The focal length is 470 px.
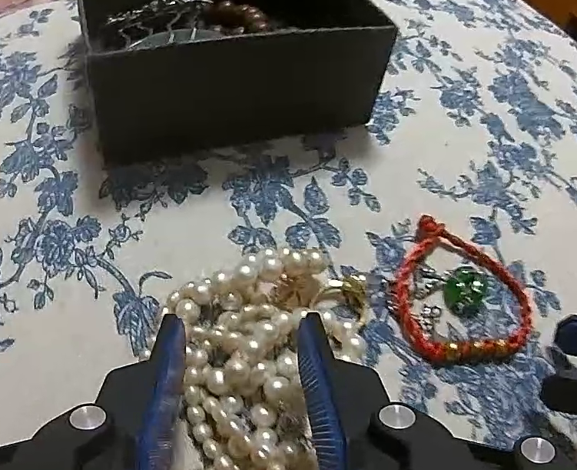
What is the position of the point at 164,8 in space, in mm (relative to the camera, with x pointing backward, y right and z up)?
(-239, -68, 128)

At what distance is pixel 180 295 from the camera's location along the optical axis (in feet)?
0.51

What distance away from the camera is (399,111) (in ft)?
0.79

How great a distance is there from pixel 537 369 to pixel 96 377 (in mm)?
160

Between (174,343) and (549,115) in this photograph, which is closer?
(174,343)

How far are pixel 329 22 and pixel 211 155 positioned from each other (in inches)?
3.91

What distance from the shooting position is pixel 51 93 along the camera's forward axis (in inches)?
8.33

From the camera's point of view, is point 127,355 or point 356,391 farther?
point 127,355

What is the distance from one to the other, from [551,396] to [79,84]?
9.95 inches

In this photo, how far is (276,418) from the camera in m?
0.13

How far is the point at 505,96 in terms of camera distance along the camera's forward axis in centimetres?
27.2

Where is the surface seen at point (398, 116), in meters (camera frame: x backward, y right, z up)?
(-0.238, 0.058, 0.061)

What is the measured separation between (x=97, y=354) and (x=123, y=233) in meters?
0.05

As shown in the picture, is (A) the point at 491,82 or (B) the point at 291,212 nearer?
(B) the point at 291,212

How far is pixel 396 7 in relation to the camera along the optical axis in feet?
1.06

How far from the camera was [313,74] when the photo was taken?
0.614 ft

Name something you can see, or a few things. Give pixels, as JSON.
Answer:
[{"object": "pearl necklace", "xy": [252, 379]}]

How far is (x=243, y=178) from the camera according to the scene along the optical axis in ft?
0.64
